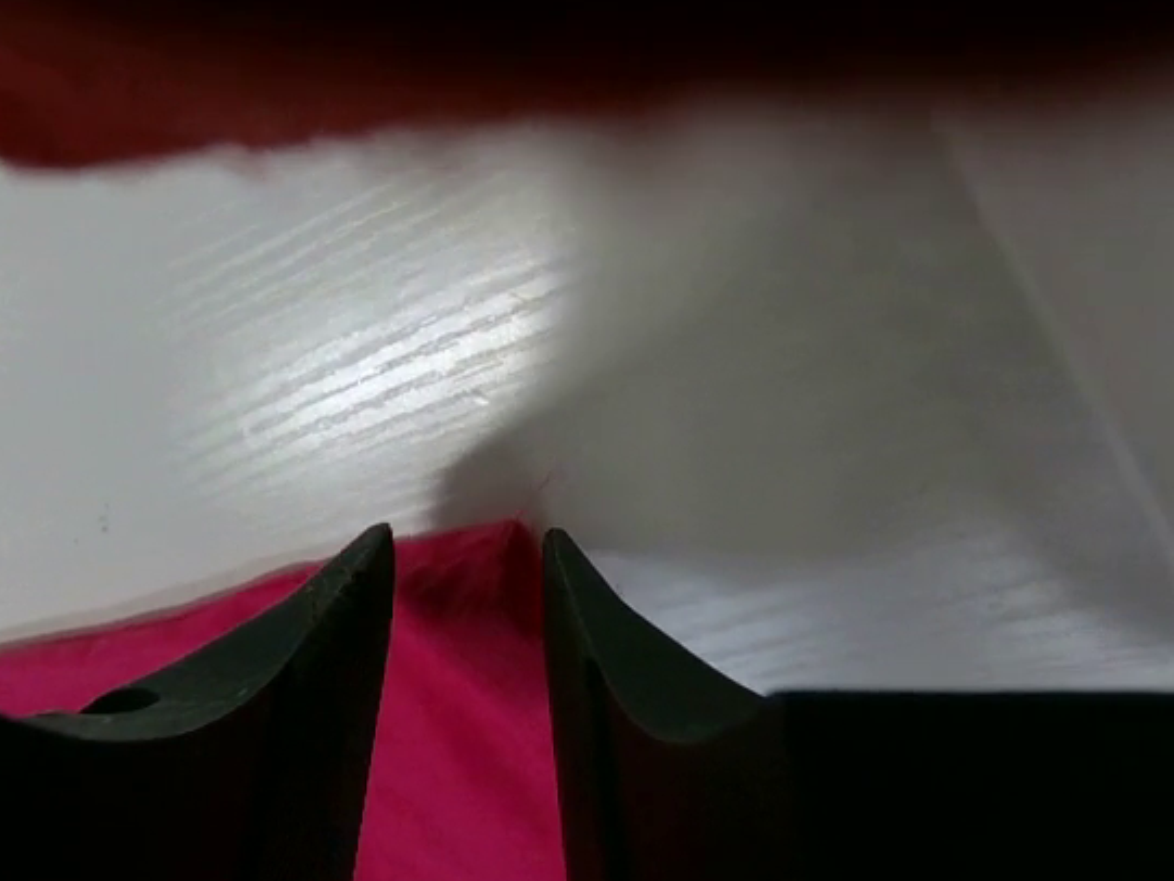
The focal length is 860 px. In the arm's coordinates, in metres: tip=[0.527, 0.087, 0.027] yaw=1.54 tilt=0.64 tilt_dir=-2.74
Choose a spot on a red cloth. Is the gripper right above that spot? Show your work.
Red cloth: pixel (458, 877)
Spot straight below the gripper: (480, 531)
Gap right in the image ~ -0.006 m
Gap up in the image ~ -0.082 m
Image right, in the arm's axes = (cos(yaw), sin(yaw)) = (cos(1.54), sin(1.54)) = (0.031, 1.000)
Image up, in the arm's axes = (-sin(yaw), cos(yaw)) = (-1.000, 0.031)
Move = gap right * image right + gap up * image up = -0.006 * (0.031, 1.000) + (-0.082) * (-1.000, 0.031) = (0.082, -0.009) m
Target = tip + move = (0.527, 0.087) + (0.082, -0.009) = (0.609, 0.078) m
Distance to move = sqrt(0.082**2 + (-0.009)**2) = 0.082 m
Lined up (within 0.02 m)? 0.082 >= 0.02, so no
